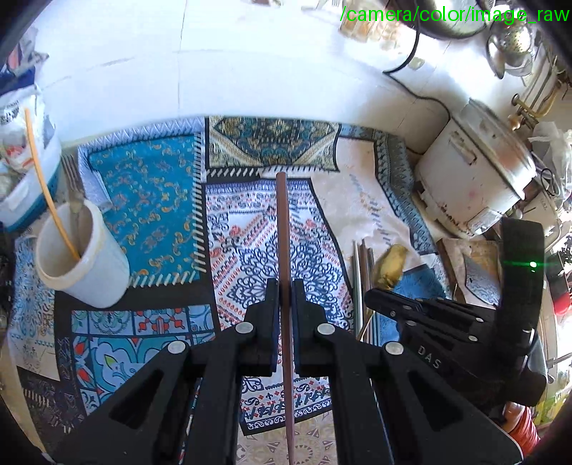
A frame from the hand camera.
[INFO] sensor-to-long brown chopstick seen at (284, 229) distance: 5.3 inches
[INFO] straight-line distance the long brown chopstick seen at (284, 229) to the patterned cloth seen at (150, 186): 10.0 inches
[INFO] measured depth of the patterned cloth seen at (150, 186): 10.9 inches
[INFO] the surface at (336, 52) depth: 9.9 inches
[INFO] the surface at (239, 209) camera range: 11.7 inches
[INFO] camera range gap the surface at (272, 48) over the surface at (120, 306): 1.9 inches
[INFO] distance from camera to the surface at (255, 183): 12.8 inches
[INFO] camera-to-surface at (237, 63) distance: 9.6 inches
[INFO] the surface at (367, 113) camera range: 14.4 inches
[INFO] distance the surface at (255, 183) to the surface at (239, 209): 2.1 inches
